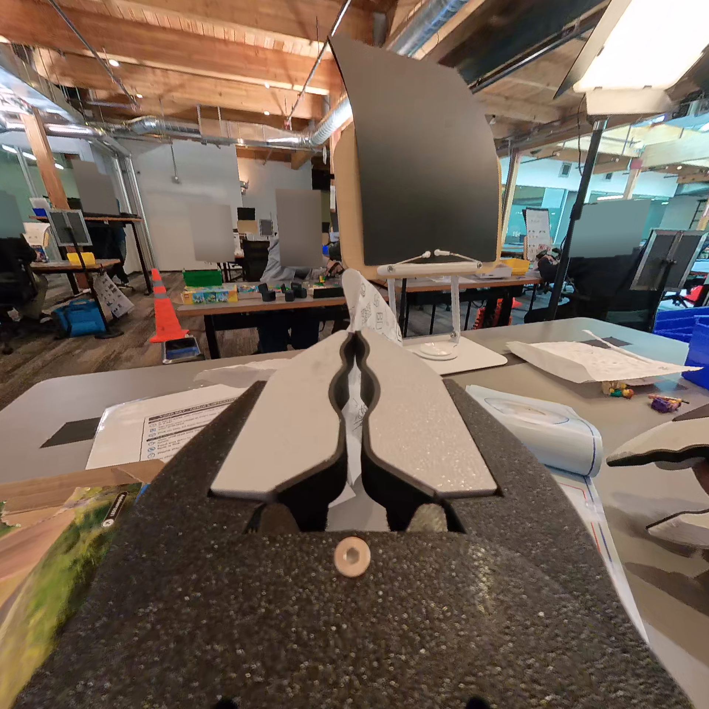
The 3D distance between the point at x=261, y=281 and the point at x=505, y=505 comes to 2.29 m.
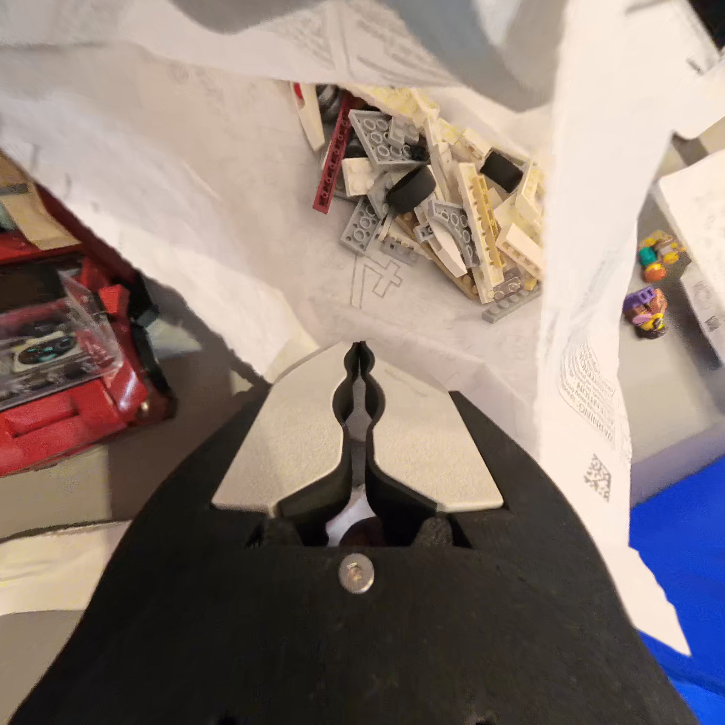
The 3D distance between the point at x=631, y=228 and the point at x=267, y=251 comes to 0.14 m.
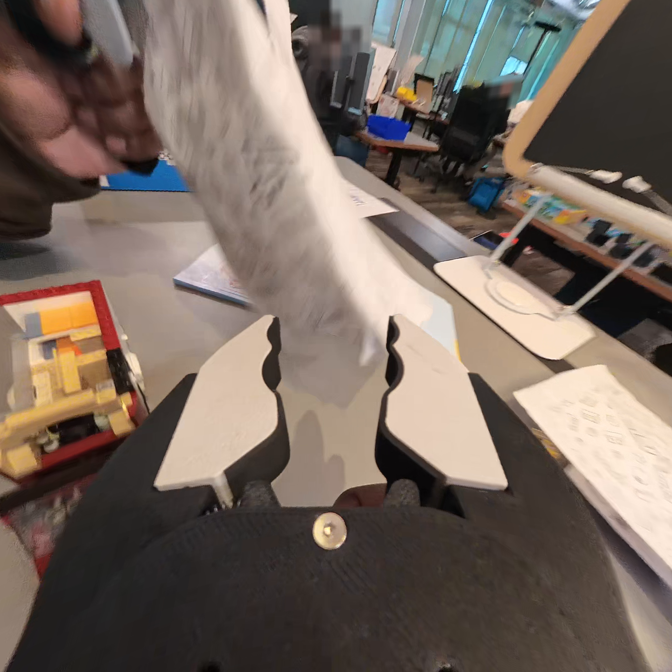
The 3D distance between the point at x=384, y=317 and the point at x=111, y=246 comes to 0.36 m.
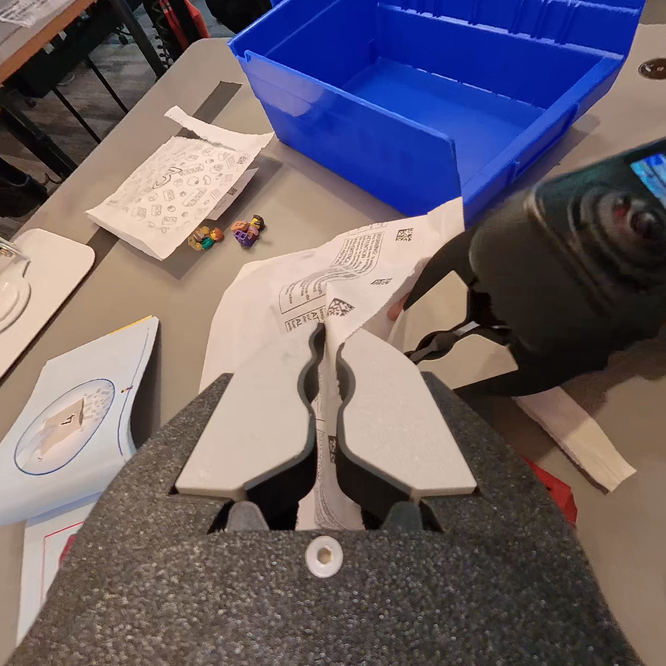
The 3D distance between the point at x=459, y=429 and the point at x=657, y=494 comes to 0.21 m.
